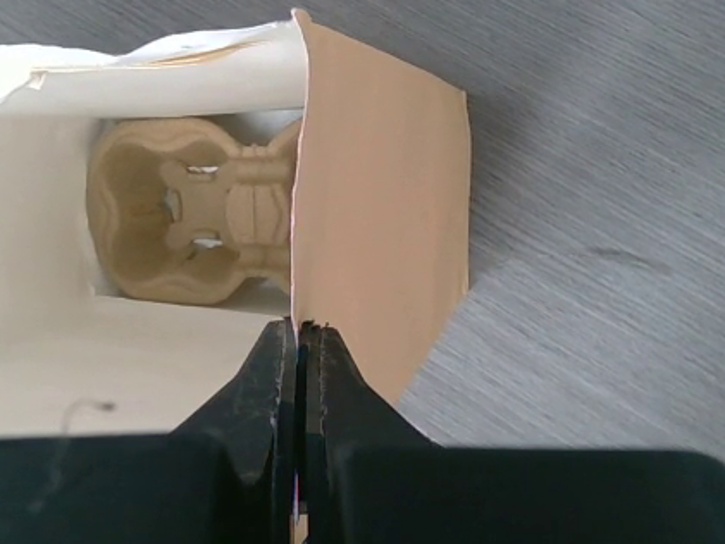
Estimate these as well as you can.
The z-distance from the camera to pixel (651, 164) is 13.6 inches.
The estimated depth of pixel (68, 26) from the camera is 16.6 inches.
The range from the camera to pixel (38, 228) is 13.4 inches.
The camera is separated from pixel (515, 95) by 14.0 inches.
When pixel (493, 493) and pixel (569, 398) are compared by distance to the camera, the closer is pixel (493, 493).
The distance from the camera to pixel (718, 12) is 12.8 inches.
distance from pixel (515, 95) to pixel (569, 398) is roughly 6.6 inches
